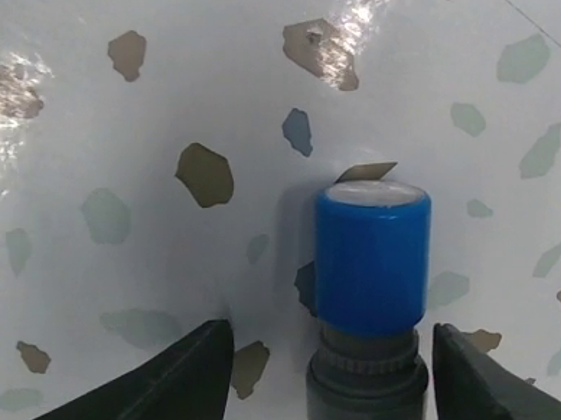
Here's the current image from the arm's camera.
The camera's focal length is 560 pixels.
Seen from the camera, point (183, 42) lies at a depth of 5 in.
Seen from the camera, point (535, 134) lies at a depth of 6 in.
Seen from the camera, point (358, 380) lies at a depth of 5 in.
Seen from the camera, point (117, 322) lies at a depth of 6 in.
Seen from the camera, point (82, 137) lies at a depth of 5 in.
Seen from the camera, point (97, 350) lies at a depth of 6 in.
